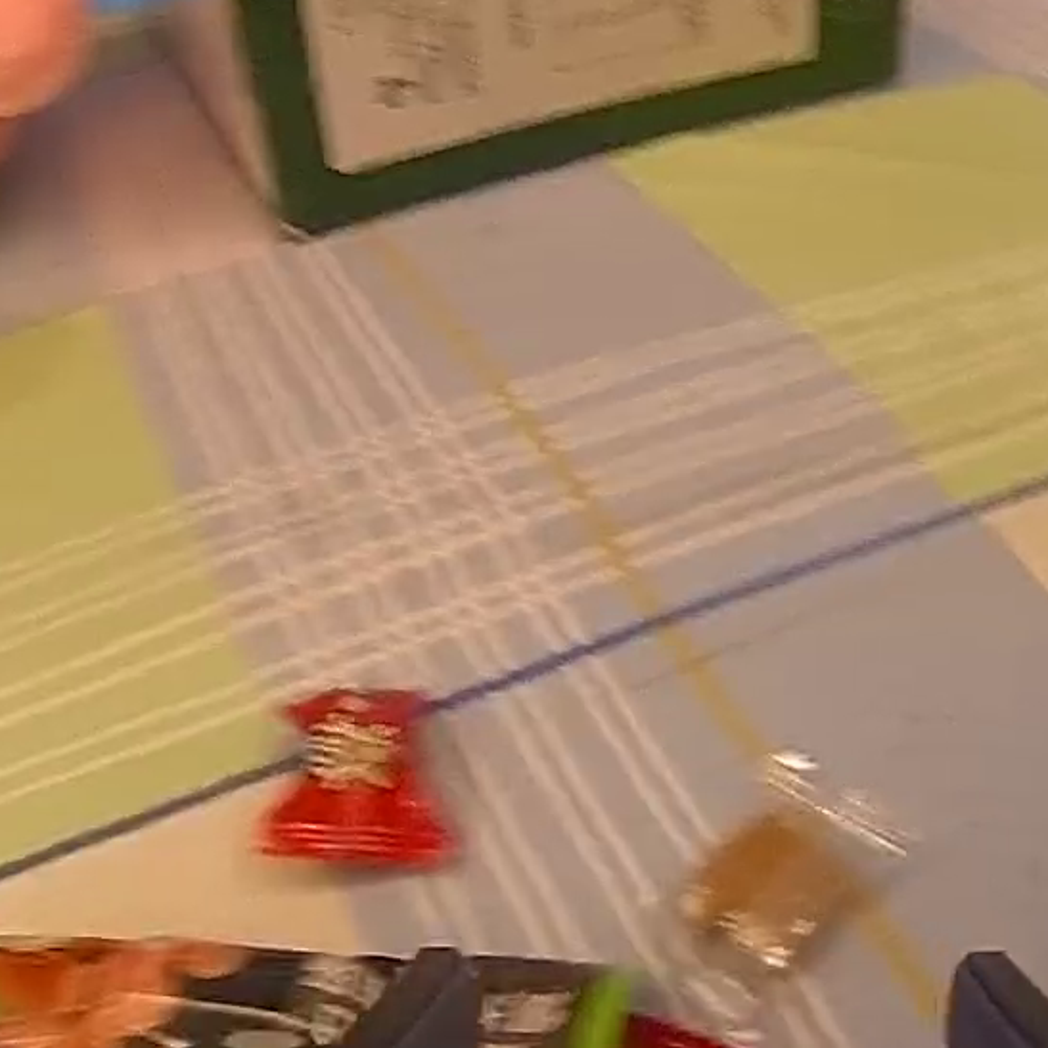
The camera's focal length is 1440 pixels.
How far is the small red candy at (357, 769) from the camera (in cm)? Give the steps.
Actual size ≈ 3.1 cm
Endpoints: (357, 690), (357, 870)
Size in the image = 870 − 690 = 180 px
Depth = focal length × actual size / size in the image = 1440 × 3.1 / 180 = 24.8 cm
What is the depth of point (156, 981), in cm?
19.3
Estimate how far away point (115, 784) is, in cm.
24.8
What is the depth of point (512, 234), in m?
0.375
